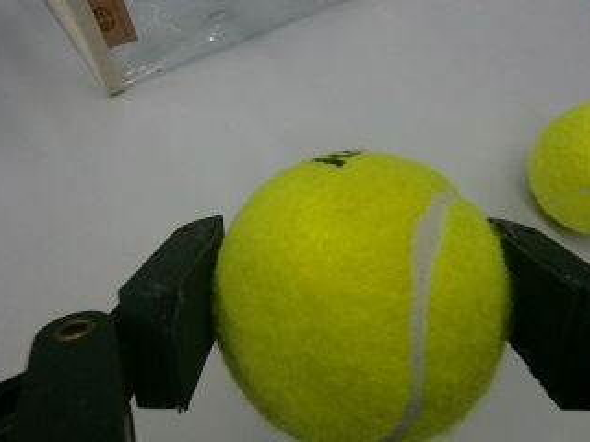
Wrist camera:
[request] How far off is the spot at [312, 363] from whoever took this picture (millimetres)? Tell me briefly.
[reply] It's 69 mm away.
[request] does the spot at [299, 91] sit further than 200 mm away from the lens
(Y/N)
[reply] Y.
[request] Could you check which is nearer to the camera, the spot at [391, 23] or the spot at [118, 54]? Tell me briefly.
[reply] The spot at [118, 54] sits closer.
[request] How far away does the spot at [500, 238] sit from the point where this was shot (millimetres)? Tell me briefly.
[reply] Approximately 90 mm.
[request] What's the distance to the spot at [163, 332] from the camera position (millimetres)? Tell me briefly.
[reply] Somewhere near 68 mm.
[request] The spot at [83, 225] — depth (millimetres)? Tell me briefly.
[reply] It's roughly 215 mm from the lens.
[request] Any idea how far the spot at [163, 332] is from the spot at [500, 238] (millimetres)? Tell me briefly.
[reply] About 74 mm.
